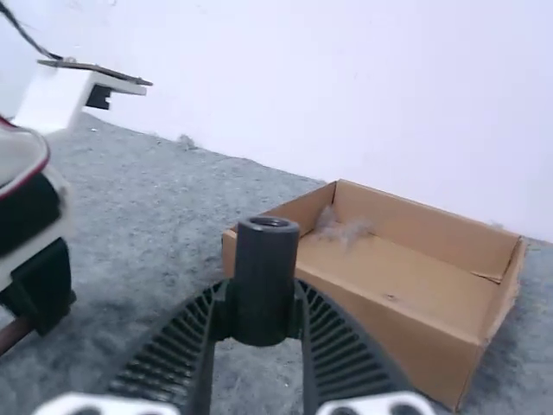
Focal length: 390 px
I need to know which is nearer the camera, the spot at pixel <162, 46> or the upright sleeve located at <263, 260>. upright sleeve located at <263, 260>
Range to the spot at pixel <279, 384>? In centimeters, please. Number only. 19.7
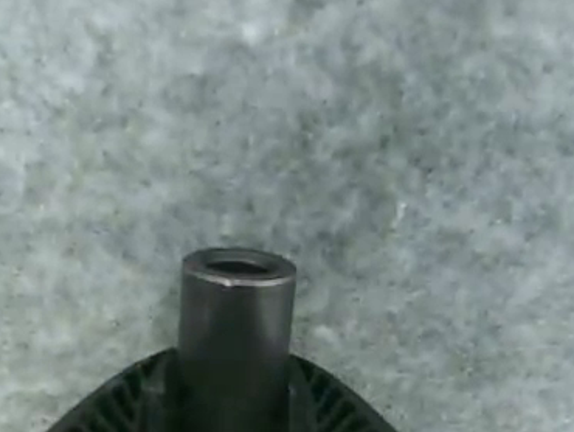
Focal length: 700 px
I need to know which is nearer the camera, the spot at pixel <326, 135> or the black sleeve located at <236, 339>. black sleeve located at <236, 339>
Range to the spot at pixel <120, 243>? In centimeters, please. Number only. 12.9
